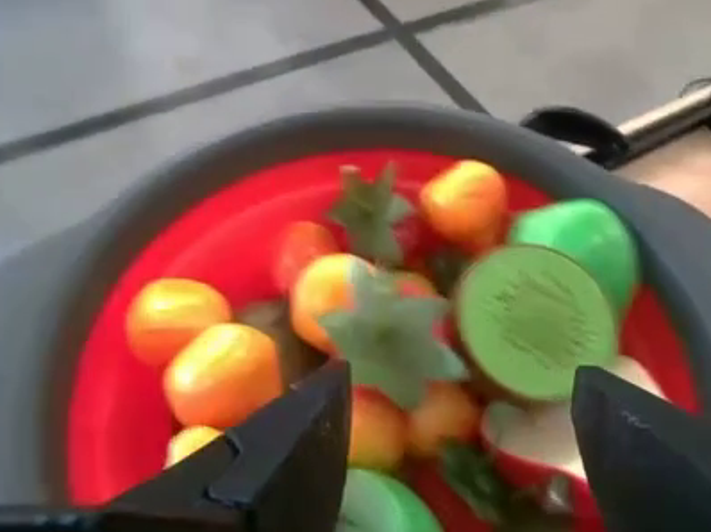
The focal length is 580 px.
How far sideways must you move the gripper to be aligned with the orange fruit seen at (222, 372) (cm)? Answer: The lateral move that lines the hand up with the orange fruit seen at (222, 372) is 5.8 cm to the left.
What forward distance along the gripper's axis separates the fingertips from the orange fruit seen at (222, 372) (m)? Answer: The remaining forward travel before the fingers are even with the orange fruit seen at (222, 372) is 0.037 m.
